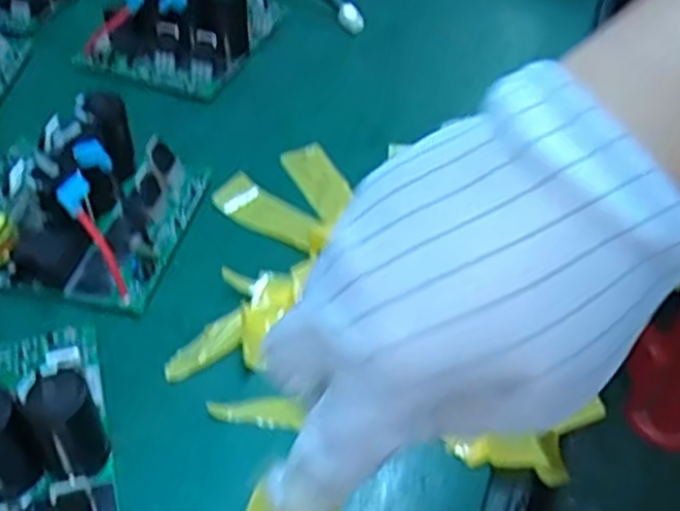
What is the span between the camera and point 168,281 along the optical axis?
1.457 feet

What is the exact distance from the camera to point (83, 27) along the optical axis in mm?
649

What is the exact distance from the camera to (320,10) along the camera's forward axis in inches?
25.09

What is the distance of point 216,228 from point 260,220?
27 millimetres

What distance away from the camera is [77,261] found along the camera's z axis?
43.5cm

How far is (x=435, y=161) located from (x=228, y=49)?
1.362 feet

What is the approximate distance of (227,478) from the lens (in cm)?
36.5

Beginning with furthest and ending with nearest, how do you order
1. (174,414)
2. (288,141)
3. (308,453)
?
(288,141), (174,414), (308,453)

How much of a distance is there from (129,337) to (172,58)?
0.253 m

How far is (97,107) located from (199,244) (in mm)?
106

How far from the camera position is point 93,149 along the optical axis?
0.429 meters

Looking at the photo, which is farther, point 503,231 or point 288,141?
point 288,141

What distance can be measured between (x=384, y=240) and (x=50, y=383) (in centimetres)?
18.9

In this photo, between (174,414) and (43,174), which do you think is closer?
(174,414)

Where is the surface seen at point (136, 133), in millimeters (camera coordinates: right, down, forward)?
(-147, -88, 564)

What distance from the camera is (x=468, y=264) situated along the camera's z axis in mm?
195

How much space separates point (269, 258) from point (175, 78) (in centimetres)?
19.4

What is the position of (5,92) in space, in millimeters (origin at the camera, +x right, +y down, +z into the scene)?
(-245, -120, 569)

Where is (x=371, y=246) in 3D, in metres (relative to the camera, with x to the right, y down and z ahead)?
(0.009, -0.002, 0.213)

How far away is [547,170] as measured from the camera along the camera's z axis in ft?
0.625

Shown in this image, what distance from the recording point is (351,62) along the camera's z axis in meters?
0.616

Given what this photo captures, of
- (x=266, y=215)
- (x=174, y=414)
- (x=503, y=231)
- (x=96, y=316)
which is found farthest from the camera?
(x=266, y=215)

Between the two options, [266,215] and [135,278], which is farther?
[266,215]
